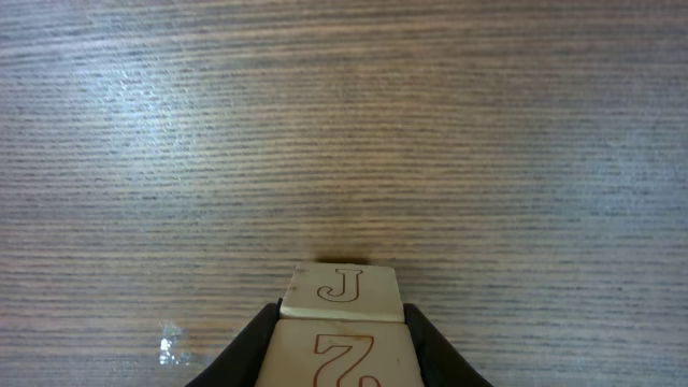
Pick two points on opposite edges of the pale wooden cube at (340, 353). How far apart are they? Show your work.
True size ~ 3.0 cm
Opposite edges: (267, 353), (414, 353)
Size in the image = 414 - 267 = 147 px
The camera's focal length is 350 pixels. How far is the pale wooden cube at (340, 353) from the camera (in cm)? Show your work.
Depth = focal length * true size / size in the image = 350 * 3.0 / 147 = 7.1 cm
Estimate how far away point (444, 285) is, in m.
0.120
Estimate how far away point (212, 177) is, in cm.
11.7
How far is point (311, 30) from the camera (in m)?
0.107
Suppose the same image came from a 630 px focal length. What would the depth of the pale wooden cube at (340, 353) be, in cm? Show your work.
Depth = focal length * true size / size in the image = 630 * 3.0 / 147 = 12.9 cm
